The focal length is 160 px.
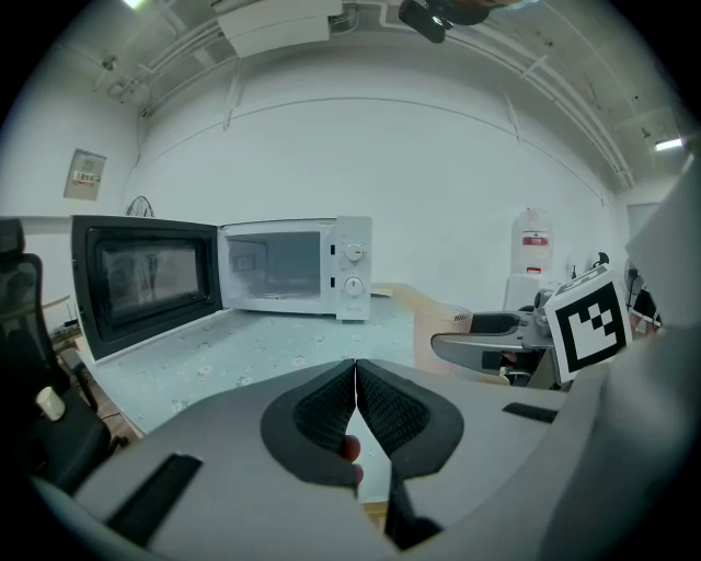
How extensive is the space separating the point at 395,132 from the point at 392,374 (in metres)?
1.389

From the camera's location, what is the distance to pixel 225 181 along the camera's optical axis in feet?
3.105

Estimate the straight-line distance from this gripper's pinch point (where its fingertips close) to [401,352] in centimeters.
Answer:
19.3

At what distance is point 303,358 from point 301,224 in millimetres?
294

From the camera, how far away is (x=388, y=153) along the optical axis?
93.0cm

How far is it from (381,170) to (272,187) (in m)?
0.734

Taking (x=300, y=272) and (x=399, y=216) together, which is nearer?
(x=300, y=272)

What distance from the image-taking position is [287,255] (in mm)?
642

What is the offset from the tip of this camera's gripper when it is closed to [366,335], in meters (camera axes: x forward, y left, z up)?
(0.223, -0.024, -0.064)

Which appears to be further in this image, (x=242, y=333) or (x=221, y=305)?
(x=221, y=305)

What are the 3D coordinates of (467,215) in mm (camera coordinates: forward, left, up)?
(962, -801, 445)

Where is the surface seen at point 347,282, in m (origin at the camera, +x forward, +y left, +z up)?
(0.350, 0.007, -0.005)

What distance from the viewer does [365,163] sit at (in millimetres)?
944

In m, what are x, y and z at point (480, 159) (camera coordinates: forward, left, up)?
(0.896, -0.982, 0.916)

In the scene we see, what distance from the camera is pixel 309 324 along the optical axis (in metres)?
0.380

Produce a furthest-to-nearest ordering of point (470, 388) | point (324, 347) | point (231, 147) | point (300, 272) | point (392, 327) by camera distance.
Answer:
point (231, 147)
point (300, 272)
point (392, 327)
point (324, 347)
point (470, 388)

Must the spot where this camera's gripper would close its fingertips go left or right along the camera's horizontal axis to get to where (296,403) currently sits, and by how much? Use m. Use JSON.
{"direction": "left", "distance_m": 0.031}

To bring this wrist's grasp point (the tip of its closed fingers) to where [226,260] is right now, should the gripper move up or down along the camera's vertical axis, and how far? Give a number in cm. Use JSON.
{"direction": "up", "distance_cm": 10.7}

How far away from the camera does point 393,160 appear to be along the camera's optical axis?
3.068ft

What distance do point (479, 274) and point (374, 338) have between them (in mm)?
1123

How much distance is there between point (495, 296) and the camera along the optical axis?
1.029m

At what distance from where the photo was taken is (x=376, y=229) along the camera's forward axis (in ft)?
3.281

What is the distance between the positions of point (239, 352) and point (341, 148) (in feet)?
4.006

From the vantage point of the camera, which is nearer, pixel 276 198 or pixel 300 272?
pixel 300 272

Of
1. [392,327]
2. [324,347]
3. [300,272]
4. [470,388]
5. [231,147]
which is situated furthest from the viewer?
[231,147]

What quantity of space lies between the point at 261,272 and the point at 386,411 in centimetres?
66.4

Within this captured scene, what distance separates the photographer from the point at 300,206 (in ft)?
3.233
